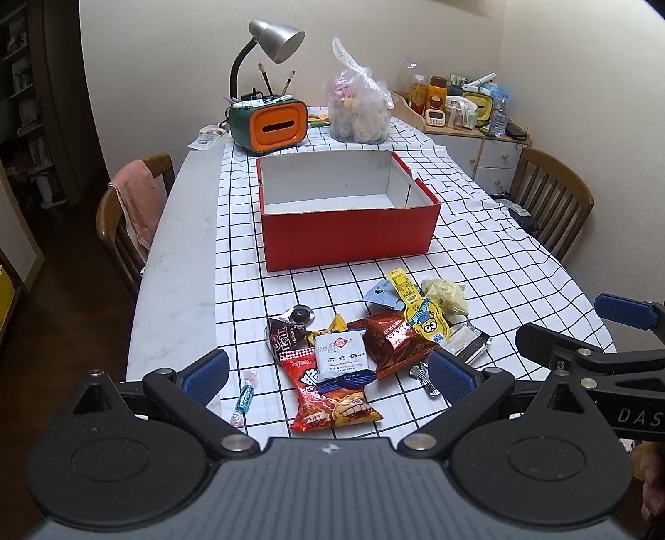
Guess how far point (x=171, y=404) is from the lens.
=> 7.1cm.
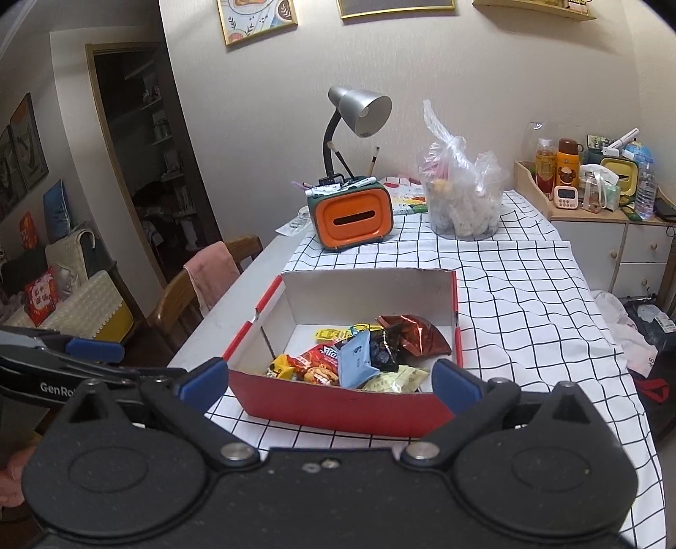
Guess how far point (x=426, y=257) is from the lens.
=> 66.6cm.
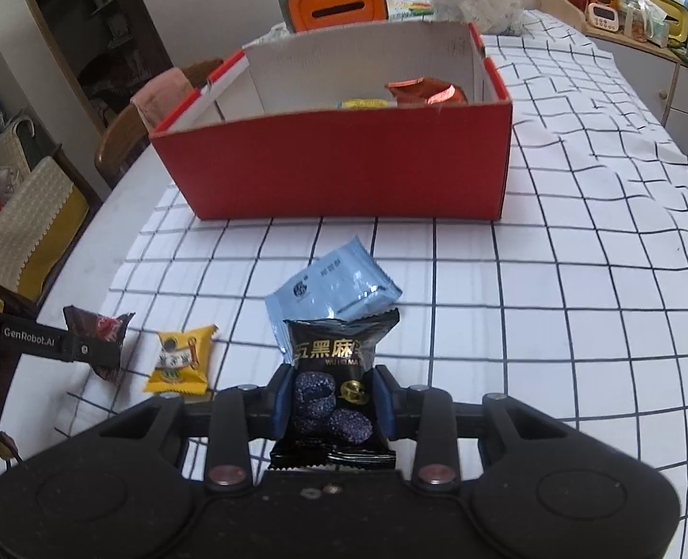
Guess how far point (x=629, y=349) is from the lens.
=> 17.8cm.
